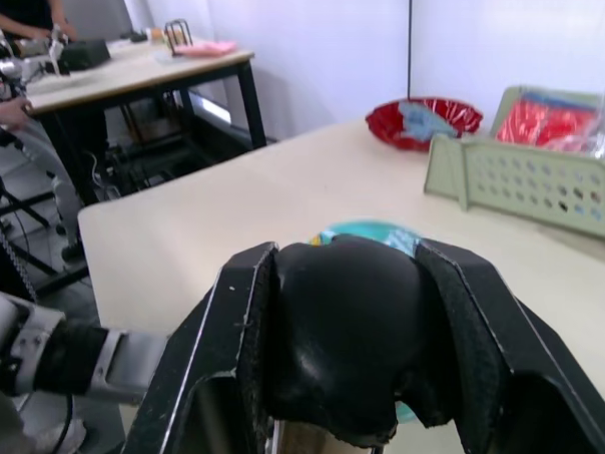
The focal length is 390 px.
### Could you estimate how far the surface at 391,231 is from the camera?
The estimated depth of the surface at 391,231 from the camera is 13.0 in.

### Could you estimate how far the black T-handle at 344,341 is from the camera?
The estimated depth of the black T-handle at 344,341 from the camera is 2.7 in.

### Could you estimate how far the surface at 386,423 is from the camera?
The estimated depth of the surface at 386,423 from the camera is 2.5 in.

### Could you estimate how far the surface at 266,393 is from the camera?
The estimated depth of the surface at 266,393 from the camera is 2.8 in.

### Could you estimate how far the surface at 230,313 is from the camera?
The estimated depth of the surface at 230,313 from the camera is 2.6 in.

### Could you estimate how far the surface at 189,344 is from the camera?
The estimated depth of the surface at 189,344 from the camera is 2.4 in.

